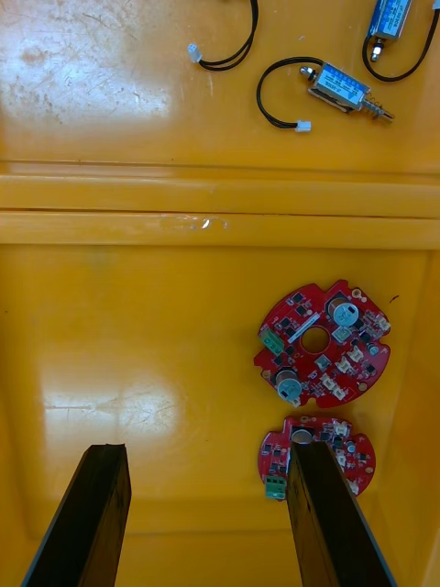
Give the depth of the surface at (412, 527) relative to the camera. That's 26.4 centimeters.
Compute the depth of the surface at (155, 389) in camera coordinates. The camera is 26.7 centimeters from the surface at (155, 389).
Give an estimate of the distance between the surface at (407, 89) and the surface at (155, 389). 25.6 centimeters
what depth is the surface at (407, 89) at Approximately 21.0 centimeters.
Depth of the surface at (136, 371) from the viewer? The camera is 26.2 centimeters from the surface at (136, 371).
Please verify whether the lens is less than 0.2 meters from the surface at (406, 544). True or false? False.
